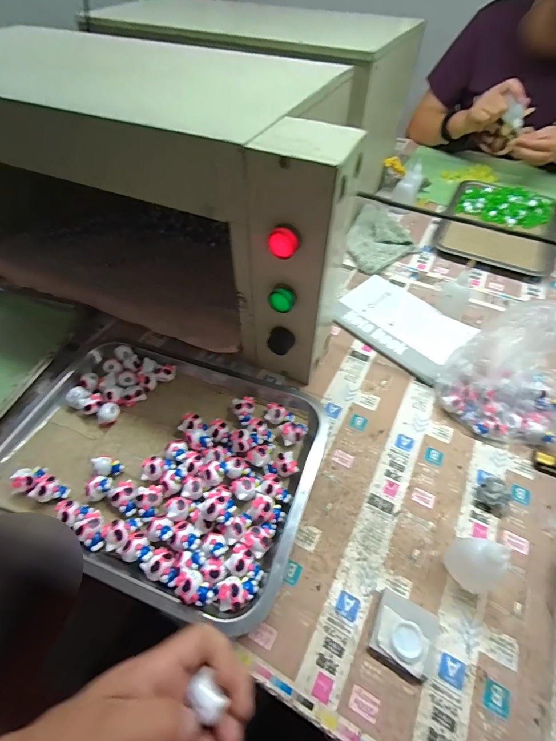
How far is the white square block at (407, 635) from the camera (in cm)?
31.2
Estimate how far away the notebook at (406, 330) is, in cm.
55.3
